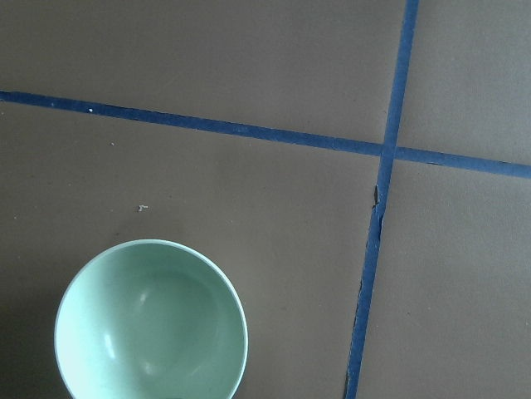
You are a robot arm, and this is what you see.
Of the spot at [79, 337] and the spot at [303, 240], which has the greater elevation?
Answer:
The spot at [79, 337]
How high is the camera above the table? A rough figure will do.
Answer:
About 31 cm
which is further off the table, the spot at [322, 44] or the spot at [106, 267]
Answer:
The spot at [106, 267]
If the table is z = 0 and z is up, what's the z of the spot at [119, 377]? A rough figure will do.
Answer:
About 2 cm
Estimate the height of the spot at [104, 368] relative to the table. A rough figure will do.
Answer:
About 3 cm
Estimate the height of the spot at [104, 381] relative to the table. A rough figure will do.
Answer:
About 3 cm
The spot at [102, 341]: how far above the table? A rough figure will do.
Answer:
About 2 cm
